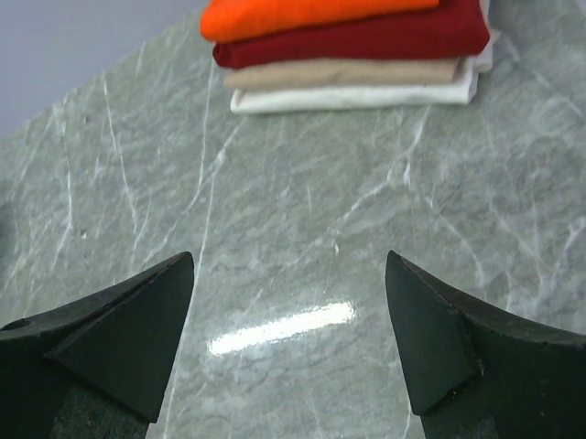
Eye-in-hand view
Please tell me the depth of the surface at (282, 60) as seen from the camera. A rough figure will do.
0.35 metres
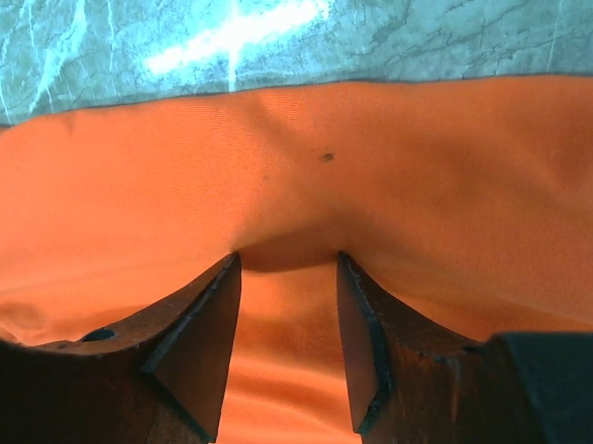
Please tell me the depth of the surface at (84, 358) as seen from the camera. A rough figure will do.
0.05 metres
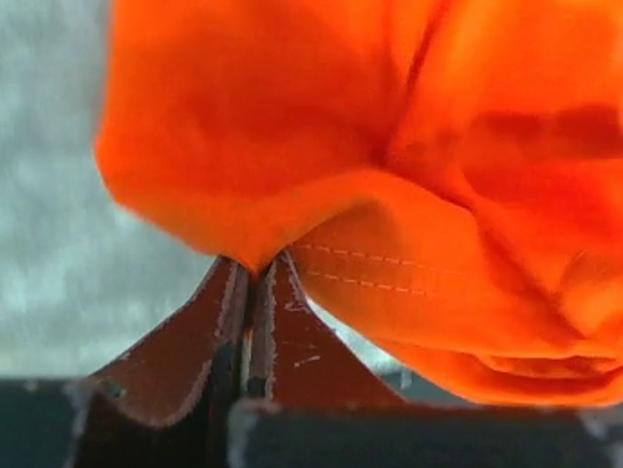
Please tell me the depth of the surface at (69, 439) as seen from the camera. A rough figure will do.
0.04 metres
